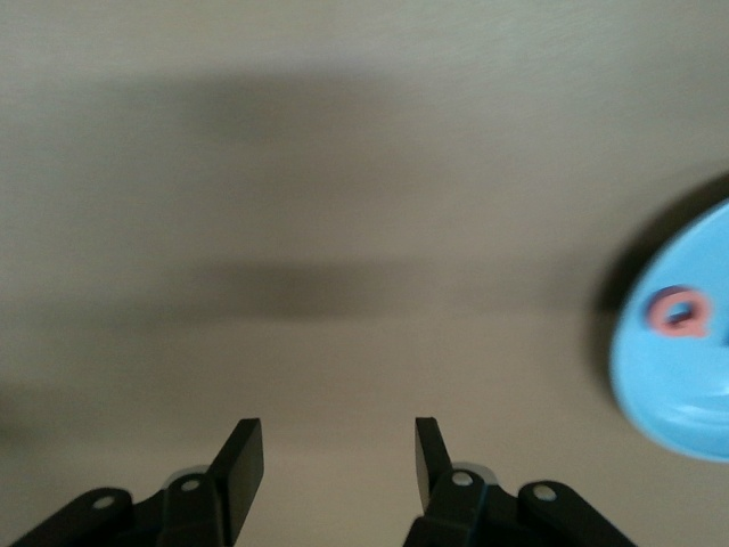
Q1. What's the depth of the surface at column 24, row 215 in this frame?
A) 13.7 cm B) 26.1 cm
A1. B)

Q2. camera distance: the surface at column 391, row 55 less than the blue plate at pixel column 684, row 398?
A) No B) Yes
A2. B)

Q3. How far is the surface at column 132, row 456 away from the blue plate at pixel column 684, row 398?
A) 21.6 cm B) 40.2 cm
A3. B)

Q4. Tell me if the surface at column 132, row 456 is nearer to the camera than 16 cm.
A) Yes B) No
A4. B)

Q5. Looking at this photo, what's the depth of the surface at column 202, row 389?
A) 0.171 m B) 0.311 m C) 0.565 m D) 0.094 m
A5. B)

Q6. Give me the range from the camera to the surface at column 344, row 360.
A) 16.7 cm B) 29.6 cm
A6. B)

